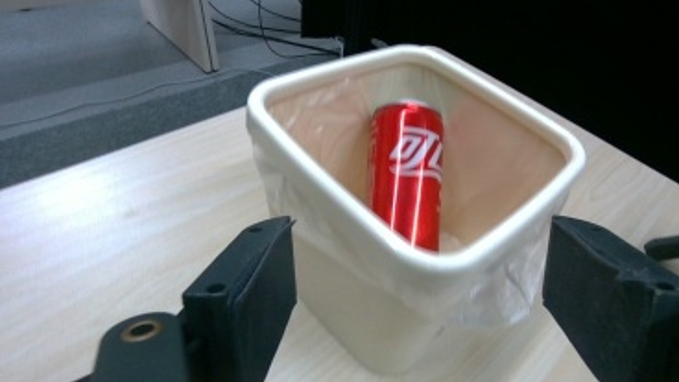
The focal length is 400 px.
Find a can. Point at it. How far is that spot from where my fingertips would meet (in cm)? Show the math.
Where the fingertips would meet: pixel (427, 239), depth ≈ 11.2 cm
Can: pixel (408, 183), depth ≈ 27.4 cm
Forward = object depth - fingertip depth = 27.4 - 11.2 = 16.2 cm
Right of the fingertips ≈ 0.3 cm
Down from the fingertips ≈ -2.8 cm
Straight-line distance = √(forward² + right² + down²) = √(16.2² + 0.3² + (-2.8)²) = 16.4 cm
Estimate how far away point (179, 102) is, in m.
1.463
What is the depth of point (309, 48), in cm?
184.3
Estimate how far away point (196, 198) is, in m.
0.358
